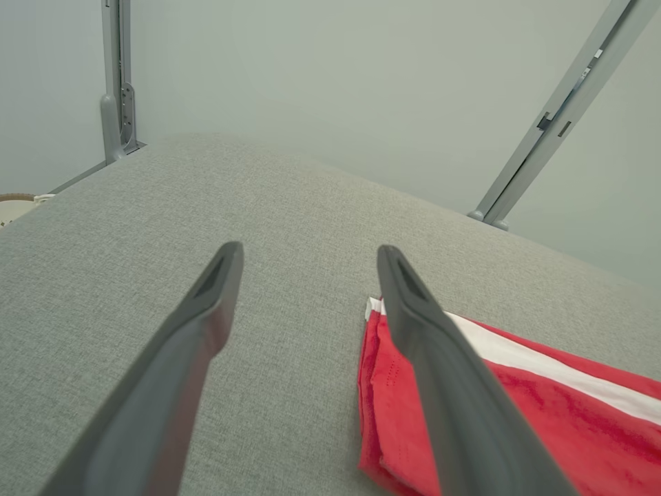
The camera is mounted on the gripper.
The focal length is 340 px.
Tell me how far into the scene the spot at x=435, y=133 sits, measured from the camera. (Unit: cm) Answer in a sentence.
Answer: The spot at x=435, y=133 appears at a camera distance of 79.2 cm.
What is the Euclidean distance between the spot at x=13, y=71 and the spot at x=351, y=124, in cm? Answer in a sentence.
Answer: A straight line from the spot at x=13, y=71 to the spot at x=351, y=124 would be 66.9 cm long.
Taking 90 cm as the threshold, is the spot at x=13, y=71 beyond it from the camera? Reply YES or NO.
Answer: NO
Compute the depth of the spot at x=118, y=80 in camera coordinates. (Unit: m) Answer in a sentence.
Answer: The distance between the lens and the spot at x=118, y=80 is 0.820 m.
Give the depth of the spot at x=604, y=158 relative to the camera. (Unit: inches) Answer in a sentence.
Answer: The spot at x=604, y=158 sits 29.8 in from the camera.
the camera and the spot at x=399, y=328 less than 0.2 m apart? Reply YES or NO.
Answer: YES
